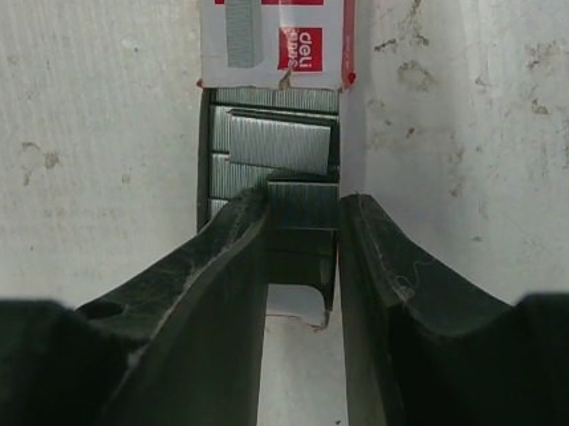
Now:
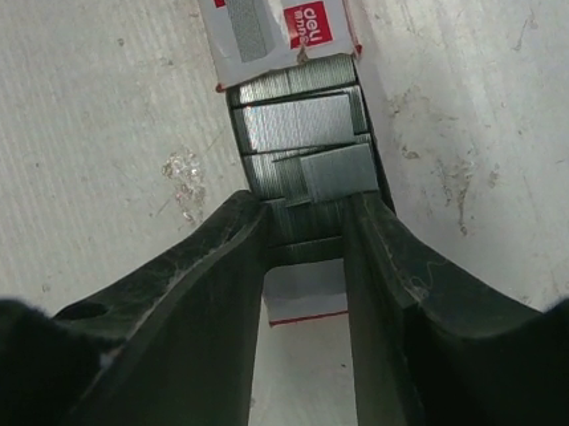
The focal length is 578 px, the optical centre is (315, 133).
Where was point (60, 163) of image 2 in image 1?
[162, 53]
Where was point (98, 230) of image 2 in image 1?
[192, 129]
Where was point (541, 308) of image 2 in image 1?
out of view
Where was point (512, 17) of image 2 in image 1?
out of view
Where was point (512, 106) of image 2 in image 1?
out of view
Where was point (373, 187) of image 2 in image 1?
moved
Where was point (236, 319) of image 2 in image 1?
on the gripper
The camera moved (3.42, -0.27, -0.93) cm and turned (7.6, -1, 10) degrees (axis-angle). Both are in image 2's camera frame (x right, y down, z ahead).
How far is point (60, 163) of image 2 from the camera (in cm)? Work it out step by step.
In image 1: (162, 53)
Lens distortion: small
Without the rotation = (162, 53) rotated by (-7.6, 1, -10) degrees = (169, 156)
Parallax in x = 169 - 60 = 109 px
Pixels from centre = 169 - 315 = -146 px
Depth = (focal length * move right - pixels from centre * move ahead) / parallax = (578 * 3.42 - (-146) * (-0.93)) / 109 = (1976.76 - 135.78) / 109 = 1840.98 / 109 = 16.9 cm
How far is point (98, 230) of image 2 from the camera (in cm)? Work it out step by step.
In image 1: (192, 129)
Lens distortion: small
Without the rotation = (192, 129) rotated by (-7.6, 1, -10) degrees = (209, 226)
Parallax in x = 209 - 98 = 111 px
Pixels from centre = 209 - 315 = -106 px
Depth = (focal length * move right - pixels from centre * move ahead) / parallax = (578 * 3.42 - (-106) * (-0.93)) / 111 = (1976.76 - 98.58) / 111 = 1878.18 / 111 = 16.9 cm
